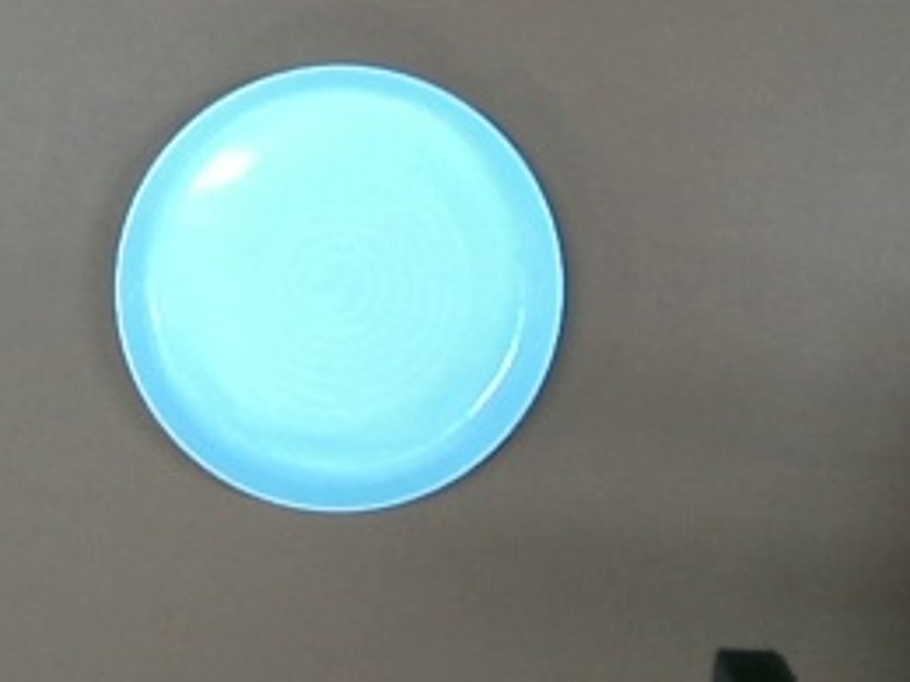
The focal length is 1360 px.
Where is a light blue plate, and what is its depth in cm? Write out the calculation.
Position in the image: (341, 260)
Edge pixels: (117, 288), (561, 288)
Size in pixels = 561 − 117 = 444 px
Physical size ≈ 18.5 cm
Distance = focal length × physical size ÷ size in pixels = 1360 × 18.5 ÷ 444 = 56.7 cm
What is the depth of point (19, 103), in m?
0.578
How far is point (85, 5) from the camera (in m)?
0.579
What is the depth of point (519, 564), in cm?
58.5
